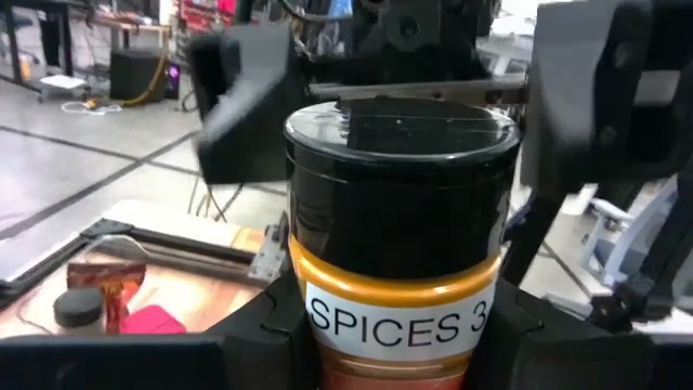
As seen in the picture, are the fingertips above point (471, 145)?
No.
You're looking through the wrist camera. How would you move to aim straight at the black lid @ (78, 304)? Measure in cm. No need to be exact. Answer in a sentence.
30 cm to the left and 18 cm down should do it.
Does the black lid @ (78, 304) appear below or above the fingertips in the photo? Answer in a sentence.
In the photo, the black lid @ (78, 304) is below the fingertips.
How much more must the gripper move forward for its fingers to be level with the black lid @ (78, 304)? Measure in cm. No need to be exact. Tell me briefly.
About 21 cm, forward only.
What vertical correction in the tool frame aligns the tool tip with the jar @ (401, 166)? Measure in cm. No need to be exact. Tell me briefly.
About 4 cm up.
